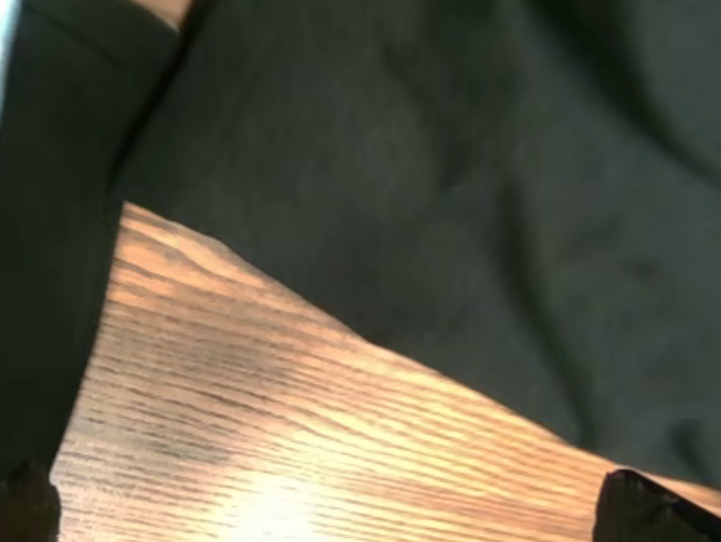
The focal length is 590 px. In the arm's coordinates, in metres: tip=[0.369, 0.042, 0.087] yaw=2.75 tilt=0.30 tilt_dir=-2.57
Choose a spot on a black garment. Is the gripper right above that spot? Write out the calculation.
Black garment: at (547, 154)
Spot straight below the gripper: (270, 325)
Error right in the picture ~ 0.091 m
Error up in the picture ~ 0.055 m
Picture right, in the arm's axes = (cos(yaw), sin(yaw)) = (cos(2.75), sin(2.75)) = (-0.924, 0.382)
Picture up, in the arm's axes = (-sin(yaw), cos(yaw)) = (-0.382, -0.924)
Move = error right * picture right + error up * picture up = 0.091 * (-0.924, 0.382) + 0.055 * (-0.382, -0.924) = (-0.105, -0.016) m
Target = tip + move = (0.369, 0.042) + (-0.105, -0.016) = (0.264, 0.026) m
Length of the move = sqrt((-0.105)**2 + (-0.016)**2) = 0.106 m
Lined up (within 0.02 m)? 0.106 >= 0.02, so no
